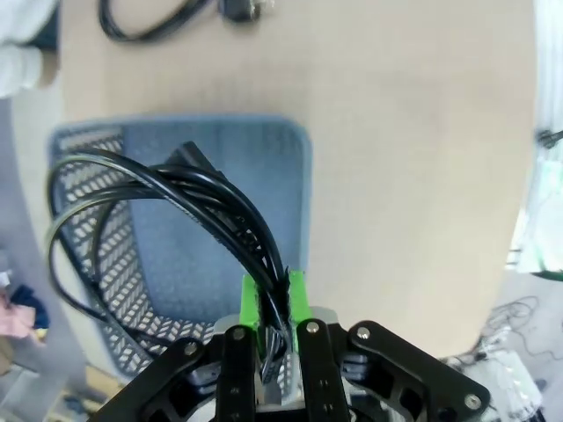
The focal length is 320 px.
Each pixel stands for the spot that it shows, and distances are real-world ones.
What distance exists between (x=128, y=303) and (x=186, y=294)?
0.083 m

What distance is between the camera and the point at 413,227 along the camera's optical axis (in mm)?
363

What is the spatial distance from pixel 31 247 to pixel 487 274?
2180 millimetres

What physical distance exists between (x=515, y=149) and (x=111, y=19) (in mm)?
506

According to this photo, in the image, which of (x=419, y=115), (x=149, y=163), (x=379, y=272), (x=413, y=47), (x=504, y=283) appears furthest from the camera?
(x=504, y=283)

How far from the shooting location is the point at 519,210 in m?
0.344

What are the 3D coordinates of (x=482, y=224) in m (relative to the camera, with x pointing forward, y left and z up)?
(0.355, -0.257, -0.012)

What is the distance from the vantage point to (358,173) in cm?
34.1

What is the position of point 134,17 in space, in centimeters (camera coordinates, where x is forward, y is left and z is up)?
(28.1, 16.6, 22.2)

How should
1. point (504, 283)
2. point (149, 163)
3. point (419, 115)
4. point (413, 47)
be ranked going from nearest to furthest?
point (413, 47) < point (419, 115) < point (149, 163) < point (504, 283)

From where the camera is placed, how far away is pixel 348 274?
0.393m

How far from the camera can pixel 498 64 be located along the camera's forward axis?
0.908 ft

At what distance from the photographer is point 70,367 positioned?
6.579 feet

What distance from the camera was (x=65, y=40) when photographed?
0.949ft

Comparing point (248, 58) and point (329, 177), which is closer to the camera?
point (248, 58)

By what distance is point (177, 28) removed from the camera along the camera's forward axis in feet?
0.931

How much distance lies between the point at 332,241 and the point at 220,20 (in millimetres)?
279

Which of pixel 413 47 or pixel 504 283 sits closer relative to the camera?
pixel 413 47

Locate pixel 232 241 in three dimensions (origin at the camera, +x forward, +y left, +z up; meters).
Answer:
(0.125, 0.020, -0.010)

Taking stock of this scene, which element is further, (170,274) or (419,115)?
(170,274)

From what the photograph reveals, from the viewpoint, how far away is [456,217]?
0.354m

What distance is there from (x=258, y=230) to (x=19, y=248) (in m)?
2.212

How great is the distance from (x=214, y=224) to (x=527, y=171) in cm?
40.0
